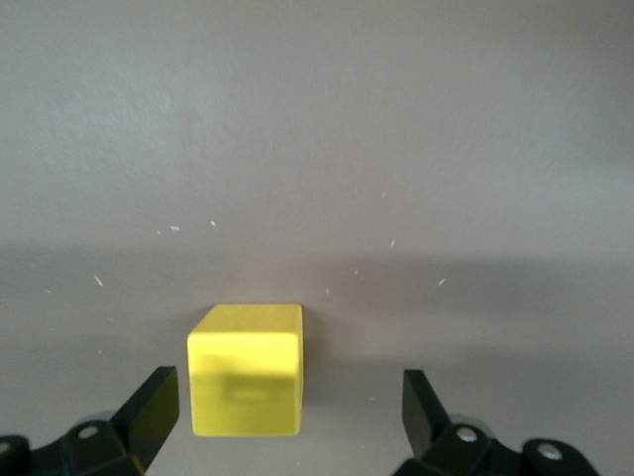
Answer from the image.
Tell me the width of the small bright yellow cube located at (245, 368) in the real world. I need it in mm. I'd put it at 53 millimetres.
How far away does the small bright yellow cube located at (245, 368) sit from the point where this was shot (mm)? Approximately 175 millimetres.
